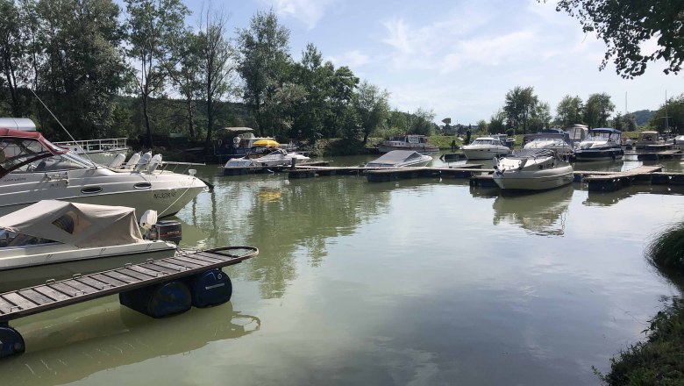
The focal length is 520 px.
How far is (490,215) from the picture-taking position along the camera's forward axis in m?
16.8

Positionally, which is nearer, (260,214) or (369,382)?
(369,382)

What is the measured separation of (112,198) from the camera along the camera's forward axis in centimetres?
1399

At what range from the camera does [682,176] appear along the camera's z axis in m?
23.5

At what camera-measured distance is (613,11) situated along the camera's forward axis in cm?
690

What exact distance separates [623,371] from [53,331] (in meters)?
7.41

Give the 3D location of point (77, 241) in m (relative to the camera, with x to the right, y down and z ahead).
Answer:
(-4.48, 0.82, 8.73)

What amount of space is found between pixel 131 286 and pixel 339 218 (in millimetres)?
10033

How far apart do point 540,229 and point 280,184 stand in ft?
53.6

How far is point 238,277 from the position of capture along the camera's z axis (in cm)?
1010

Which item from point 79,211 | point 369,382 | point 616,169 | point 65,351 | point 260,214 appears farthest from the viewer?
point 616,169

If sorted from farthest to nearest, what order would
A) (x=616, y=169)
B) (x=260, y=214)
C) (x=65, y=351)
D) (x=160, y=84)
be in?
(x=160, y=84) → (x=616, y=169) → (x=260, y=214) → (x=65, y=351)

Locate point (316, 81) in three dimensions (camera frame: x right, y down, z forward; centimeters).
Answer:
(-293, -1266, 5831)

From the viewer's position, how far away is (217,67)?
159ft

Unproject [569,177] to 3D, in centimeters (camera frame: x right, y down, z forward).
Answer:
(1047, -71, 2370)

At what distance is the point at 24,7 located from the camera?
39.5m

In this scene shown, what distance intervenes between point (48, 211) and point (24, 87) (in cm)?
3960

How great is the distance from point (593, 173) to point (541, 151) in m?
4.47

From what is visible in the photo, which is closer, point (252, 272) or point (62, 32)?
point (252, 272)

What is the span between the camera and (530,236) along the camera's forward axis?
530 inches

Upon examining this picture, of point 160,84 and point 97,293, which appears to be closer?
point 97,293

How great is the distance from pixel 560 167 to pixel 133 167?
58.0 ft

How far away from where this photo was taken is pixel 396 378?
19.2 feet
